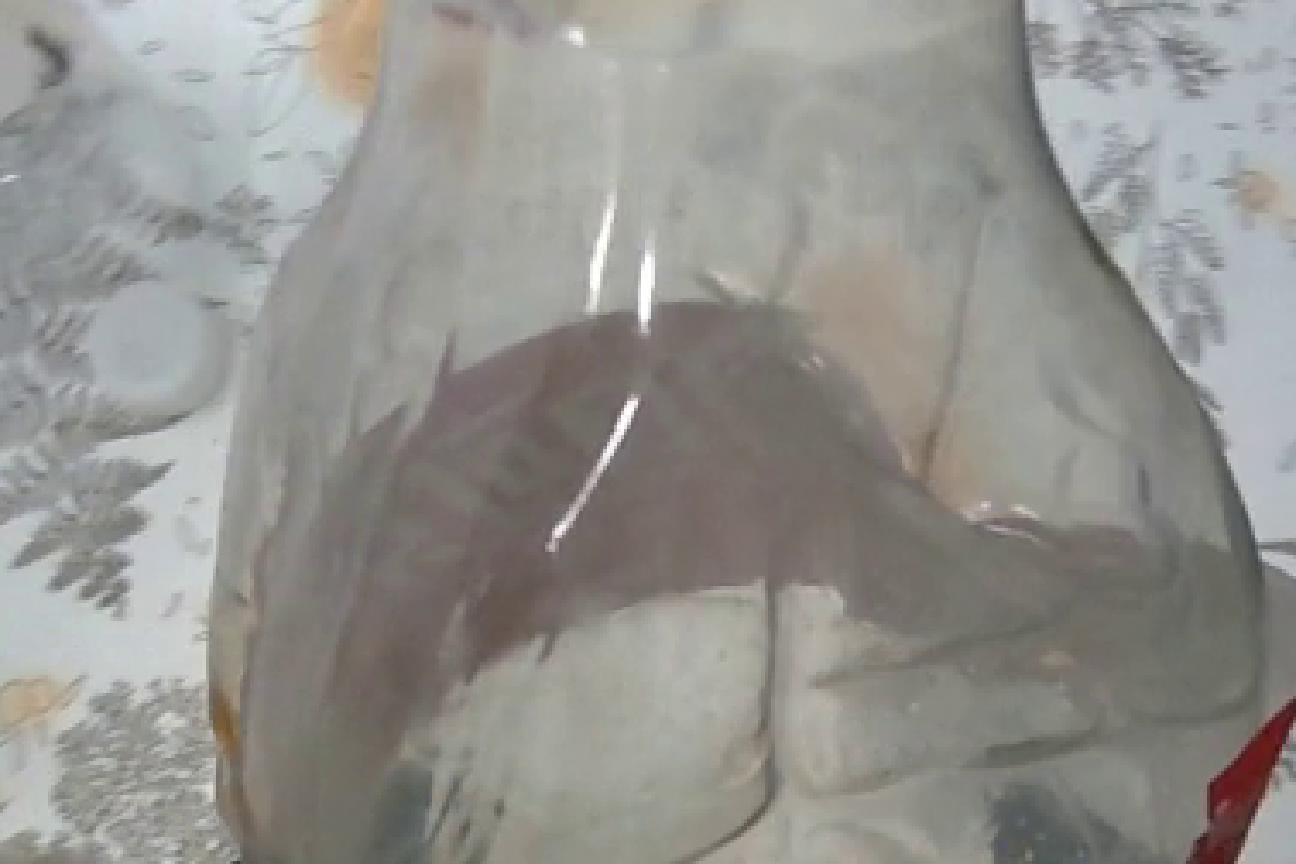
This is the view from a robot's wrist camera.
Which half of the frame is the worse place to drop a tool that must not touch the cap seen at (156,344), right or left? Left.
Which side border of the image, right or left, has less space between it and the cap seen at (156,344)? Left.
